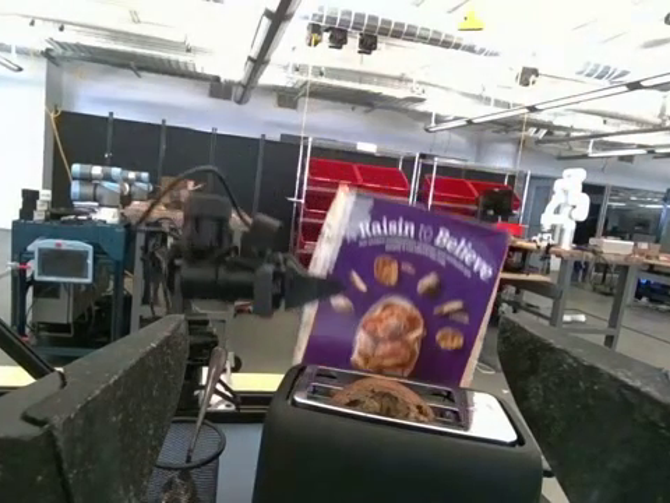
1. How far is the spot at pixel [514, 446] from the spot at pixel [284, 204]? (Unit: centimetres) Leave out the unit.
423
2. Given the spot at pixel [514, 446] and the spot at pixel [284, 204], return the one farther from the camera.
spot at pixel [284, 204]
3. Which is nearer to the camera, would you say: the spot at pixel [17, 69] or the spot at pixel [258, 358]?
spot at pixel [258, 358]
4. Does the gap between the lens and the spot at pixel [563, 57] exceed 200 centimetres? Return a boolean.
true
